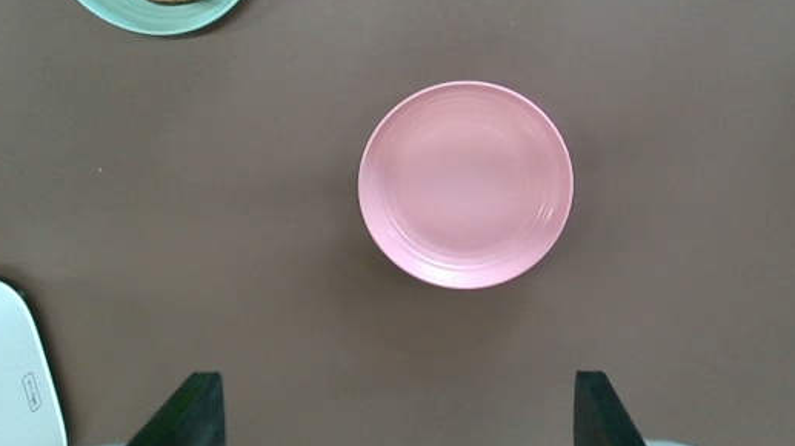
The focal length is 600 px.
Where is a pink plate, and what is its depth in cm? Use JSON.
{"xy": [466, 176], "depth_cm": 56.8}
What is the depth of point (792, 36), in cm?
53.9
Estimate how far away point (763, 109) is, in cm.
55.3
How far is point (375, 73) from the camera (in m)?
0.551
